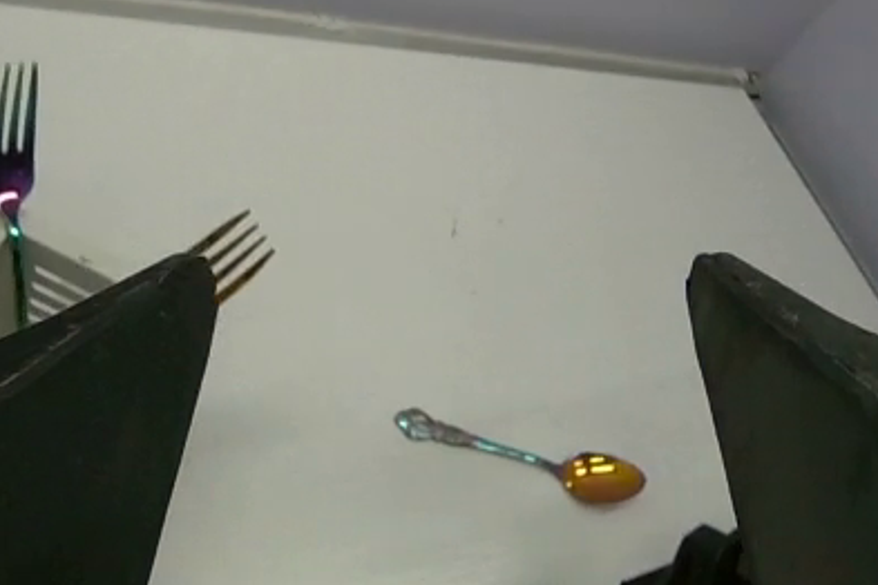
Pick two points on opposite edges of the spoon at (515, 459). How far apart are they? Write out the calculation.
True size ≈ 15.8 cm
Opposite edges: (402, 432), (639, 489)
Apparent size = √((639 − 402)² + (489 − 432)²) = 244 px
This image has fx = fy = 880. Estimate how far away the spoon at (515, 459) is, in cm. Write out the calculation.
Distance from the camera = focal length × true size ÷ apparent size = 880 × 15.8 ÷ 244 = 57.0 cm
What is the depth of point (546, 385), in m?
0.594
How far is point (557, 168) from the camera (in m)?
0.748
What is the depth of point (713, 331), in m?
0.137
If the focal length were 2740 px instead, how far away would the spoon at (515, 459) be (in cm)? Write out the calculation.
Distance from the camera = focal length × true size ÷ apparent size = 2740 × 15.8 ÷ 244 = 177.4 cm
